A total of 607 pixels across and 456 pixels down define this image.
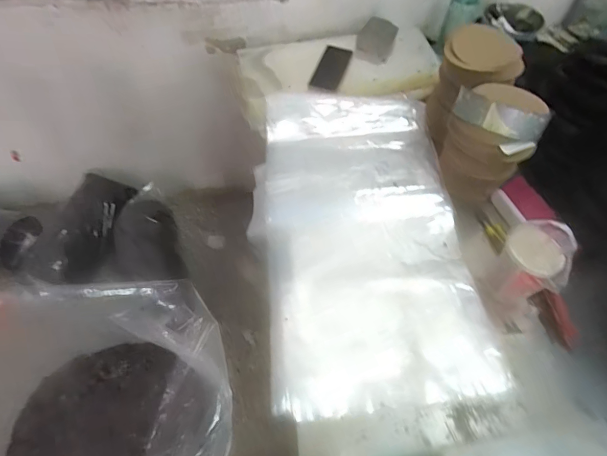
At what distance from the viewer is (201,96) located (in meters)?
1.252

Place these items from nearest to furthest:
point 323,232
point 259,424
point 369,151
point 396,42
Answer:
point 323,232 < point 369,151 < point 396,42 < point 259,424

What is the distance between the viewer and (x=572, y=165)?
2.610ft

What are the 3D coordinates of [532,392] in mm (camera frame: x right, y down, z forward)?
(365, 262, 636)

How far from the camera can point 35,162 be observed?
1.418 meters

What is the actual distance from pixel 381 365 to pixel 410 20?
964 mm

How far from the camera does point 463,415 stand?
2.002 ft

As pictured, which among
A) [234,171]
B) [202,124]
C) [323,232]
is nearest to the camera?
[323,232]

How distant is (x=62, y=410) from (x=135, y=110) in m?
1.099

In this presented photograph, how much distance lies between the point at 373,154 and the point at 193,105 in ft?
2.228

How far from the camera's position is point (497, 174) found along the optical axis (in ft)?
2.537

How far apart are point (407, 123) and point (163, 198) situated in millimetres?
1015

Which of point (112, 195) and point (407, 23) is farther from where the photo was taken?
point (112, 195)

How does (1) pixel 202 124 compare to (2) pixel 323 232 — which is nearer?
(2) pixel 323 232

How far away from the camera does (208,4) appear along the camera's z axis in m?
1.026

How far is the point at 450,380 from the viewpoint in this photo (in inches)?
24.77

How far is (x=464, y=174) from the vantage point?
0.841 meters

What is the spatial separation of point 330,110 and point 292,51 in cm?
23.1

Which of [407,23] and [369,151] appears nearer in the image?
[369,151]

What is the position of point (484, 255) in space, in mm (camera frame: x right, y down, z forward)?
(356, 54, 782)

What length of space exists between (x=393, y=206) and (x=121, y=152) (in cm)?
107.9

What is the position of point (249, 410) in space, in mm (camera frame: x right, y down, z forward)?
(-165, 558, 1220)

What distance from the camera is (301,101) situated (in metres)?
0.955
